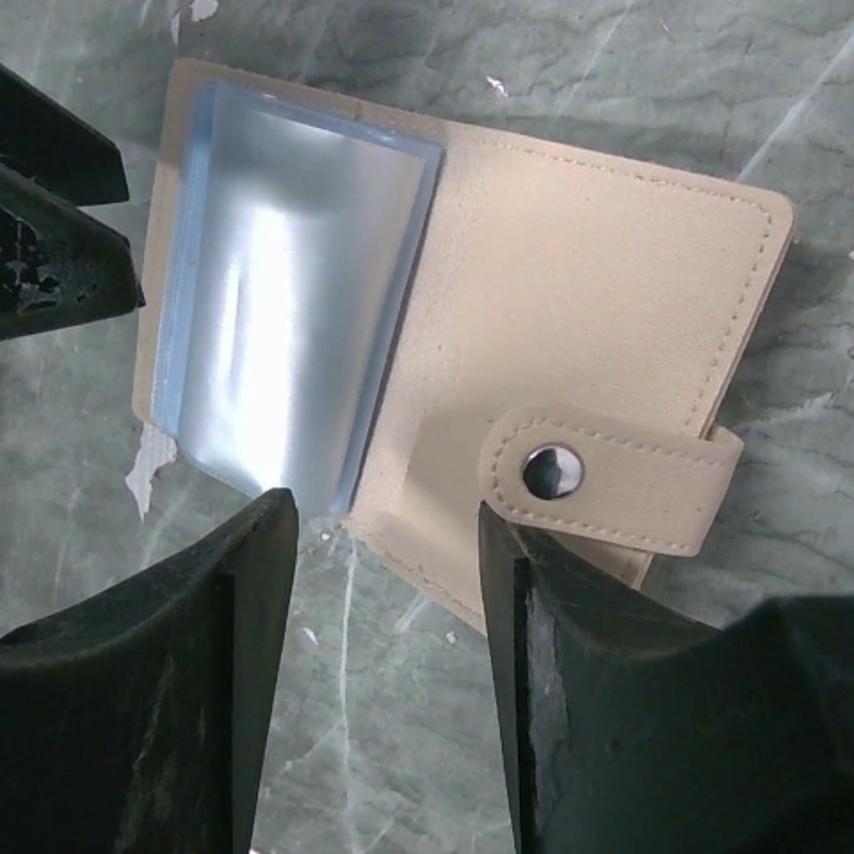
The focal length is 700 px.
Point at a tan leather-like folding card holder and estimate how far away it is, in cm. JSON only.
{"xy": [588, 292], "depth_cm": 13.7}
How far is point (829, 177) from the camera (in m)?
0.130
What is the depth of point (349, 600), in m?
0.199
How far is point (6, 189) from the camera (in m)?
0.101
